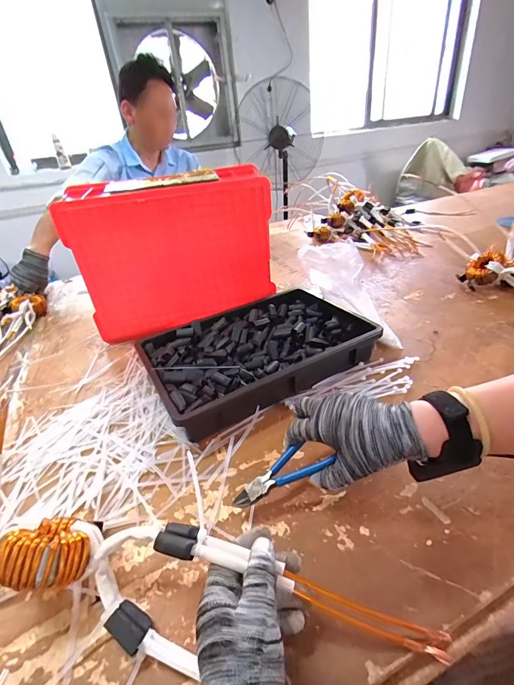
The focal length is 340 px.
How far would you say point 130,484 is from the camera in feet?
1.37

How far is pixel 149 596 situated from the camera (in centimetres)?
31.6

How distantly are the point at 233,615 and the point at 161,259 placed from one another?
583 millimetres

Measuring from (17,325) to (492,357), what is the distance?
1.00 meters

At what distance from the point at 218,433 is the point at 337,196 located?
3.610ft

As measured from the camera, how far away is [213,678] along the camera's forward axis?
0.21m

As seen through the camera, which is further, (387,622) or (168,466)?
(168,466)

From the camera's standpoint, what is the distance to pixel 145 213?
60.8 cm

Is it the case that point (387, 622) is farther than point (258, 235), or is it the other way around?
point (258, 235)

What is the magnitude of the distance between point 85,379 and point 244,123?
2.35 metres

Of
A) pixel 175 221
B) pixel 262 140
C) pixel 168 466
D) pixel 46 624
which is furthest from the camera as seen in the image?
pixel 262 140

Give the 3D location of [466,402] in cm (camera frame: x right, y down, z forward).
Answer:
(20.2, 5.8, 32.4)

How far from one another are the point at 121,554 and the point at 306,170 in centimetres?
272.3

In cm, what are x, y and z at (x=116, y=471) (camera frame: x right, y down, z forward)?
(-18.2, 16.7, 43.4)

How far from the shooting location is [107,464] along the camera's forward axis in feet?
1.45

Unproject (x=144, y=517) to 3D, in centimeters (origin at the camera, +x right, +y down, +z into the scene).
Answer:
(-12.8, 19.9, 38.1)

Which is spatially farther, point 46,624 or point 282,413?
point 282,413

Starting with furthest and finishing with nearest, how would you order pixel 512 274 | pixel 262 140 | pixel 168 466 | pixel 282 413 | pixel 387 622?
pixel 262 140
pixel 512 274
pixel 282 413
pixel 168 466
pixel 387 622

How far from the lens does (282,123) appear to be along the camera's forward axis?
2189mm

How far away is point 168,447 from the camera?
46.4cm

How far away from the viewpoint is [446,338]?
2.038 feet

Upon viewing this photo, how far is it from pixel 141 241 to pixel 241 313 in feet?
0.76

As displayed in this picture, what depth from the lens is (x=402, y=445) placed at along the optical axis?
31.9cm
